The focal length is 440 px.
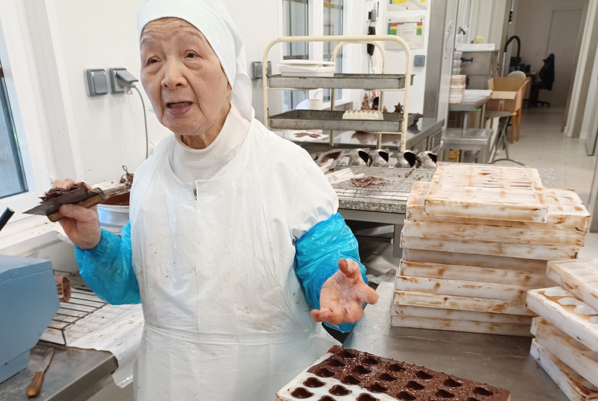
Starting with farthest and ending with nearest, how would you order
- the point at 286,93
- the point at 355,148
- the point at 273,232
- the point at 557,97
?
the point at 557,97
the point at 286,93
the point at 355,148
the point at 273,232

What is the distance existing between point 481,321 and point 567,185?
4595 millimetres

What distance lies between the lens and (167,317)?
3.49 feet

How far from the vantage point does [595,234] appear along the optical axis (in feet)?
6.82

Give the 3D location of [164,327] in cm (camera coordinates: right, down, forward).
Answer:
(-33, 31, 108)

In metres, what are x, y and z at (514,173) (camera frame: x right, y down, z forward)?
(0.60, -0.07, 1.21)

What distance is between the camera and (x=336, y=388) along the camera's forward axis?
734mm

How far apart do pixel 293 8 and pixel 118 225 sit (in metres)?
3.05

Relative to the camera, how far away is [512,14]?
434 inches

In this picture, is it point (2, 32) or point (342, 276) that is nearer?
point (342, 276)

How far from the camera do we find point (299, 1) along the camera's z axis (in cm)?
408

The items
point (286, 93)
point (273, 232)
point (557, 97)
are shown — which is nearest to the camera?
point (273, 232)

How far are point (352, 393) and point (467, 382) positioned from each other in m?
0.21

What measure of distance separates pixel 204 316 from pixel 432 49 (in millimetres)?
4245

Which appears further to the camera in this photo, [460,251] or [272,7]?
[272,7]

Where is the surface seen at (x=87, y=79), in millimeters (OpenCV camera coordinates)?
(-889, -508, 1832)

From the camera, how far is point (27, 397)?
3.75 feet

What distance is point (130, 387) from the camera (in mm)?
1535

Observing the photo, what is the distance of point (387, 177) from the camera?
219 centimetres

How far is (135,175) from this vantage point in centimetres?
119

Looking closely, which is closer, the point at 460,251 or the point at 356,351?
the point at 356,351

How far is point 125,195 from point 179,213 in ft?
2.73

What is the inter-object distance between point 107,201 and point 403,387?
138 cm
